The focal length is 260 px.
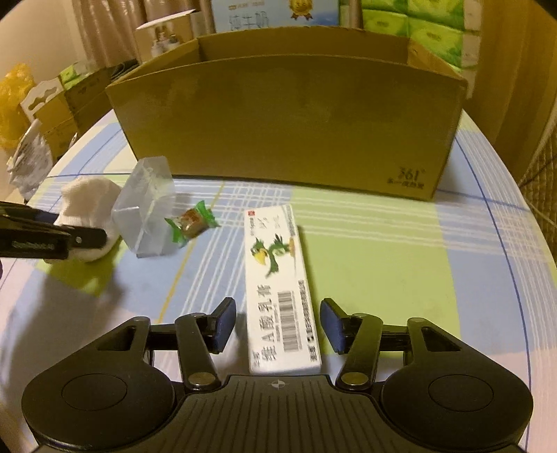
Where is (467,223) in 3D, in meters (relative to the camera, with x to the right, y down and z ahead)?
(0.185, -0.017, 0.204)

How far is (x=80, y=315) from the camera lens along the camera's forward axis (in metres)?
0.175

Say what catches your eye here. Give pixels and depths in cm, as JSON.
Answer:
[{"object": "cardboard box", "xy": [285, 129], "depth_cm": 20.2}]

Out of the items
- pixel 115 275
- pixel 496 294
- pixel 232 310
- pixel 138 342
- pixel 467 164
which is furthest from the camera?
pixel 467 164

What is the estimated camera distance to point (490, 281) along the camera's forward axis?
0.540ft

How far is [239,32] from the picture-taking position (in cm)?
29.1

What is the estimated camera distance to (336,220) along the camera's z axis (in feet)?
0.721

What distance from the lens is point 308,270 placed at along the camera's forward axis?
19.2 centimetres

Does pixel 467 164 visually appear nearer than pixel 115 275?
No

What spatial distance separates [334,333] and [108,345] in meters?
0.089

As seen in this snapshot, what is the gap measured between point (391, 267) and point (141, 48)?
620 millimetres

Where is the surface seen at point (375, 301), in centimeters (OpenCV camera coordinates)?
(6.9, 4.3, 17.0)

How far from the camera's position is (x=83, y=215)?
7.38 inches

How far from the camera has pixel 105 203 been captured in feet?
0.672

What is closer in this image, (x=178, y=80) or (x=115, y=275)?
(x=178, y=80)

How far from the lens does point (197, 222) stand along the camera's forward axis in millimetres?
218

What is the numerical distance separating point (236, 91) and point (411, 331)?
0.197 meters

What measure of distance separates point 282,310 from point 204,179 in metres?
0.195
